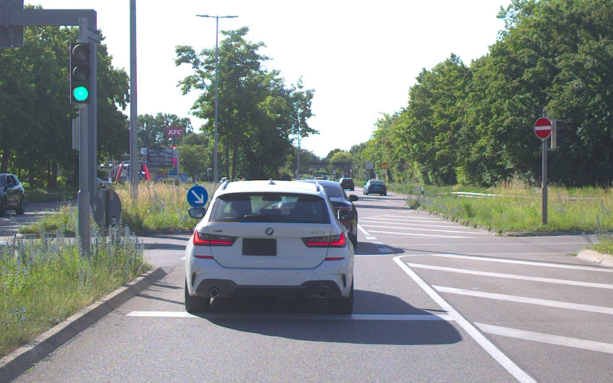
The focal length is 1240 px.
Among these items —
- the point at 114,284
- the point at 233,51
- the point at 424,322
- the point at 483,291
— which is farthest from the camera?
the point at 233,51

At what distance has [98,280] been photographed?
571 inches

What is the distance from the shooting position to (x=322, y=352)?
10.6 m

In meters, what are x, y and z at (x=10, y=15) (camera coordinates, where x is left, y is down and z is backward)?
(7.94, -4.68, -33.11)

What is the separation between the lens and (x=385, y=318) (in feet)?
43.6

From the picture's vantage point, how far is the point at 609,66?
7419 centimetres

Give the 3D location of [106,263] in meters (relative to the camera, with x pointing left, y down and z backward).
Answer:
(2.65, 0.95, -16.39)

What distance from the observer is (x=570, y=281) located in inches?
726

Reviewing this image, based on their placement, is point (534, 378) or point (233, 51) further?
point (233, 51)

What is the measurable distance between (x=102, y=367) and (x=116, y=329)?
2280 mm

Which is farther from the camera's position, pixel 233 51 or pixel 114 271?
pixel 233 51

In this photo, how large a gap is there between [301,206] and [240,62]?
208ft

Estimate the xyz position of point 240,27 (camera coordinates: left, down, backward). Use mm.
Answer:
(4032, -9926, -75431)

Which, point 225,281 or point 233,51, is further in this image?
point 233,51

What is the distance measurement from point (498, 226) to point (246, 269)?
25.7 m

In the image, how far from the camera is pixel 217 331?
11.9m

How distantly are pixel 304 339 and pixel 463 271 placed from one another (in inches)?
350

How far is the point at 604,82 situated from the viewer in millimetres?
75414

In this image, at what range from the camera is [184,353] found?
34.5 feet

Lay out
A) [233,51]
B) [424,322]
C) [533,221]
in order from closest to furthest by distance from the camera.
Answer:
[424,322], [533,221], [233,51]

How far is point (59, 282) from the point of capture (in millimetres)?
13469

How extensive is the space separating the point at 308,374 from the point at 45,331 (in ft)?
8.25

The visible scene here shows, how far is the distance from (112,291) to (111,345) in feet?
11.1
